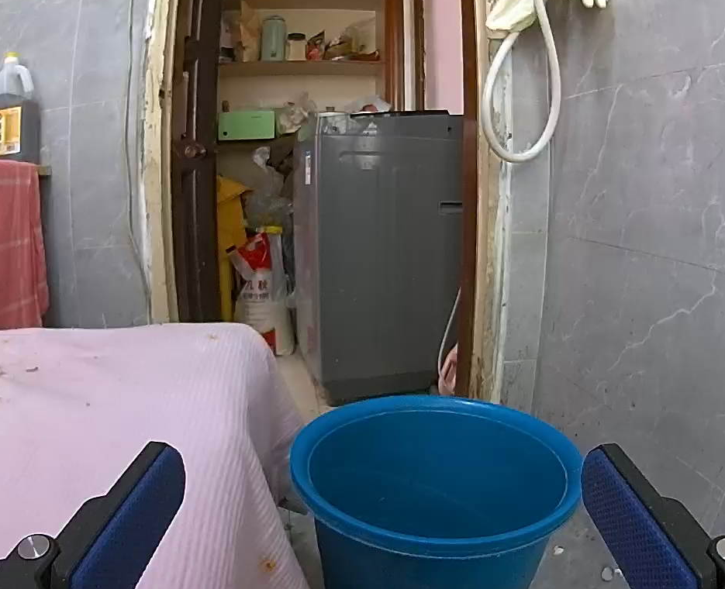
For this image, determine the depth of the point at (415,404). 52.9 centimeters
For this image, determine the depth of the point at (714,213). 52.1 centimeters
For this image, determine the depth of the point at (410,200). 132.5 centimeters
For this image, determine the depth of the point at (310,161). 131.2 centimeters
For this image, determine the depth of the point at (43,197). 80.2 centimeters
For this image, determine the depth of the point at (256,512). 27.8 centimeters
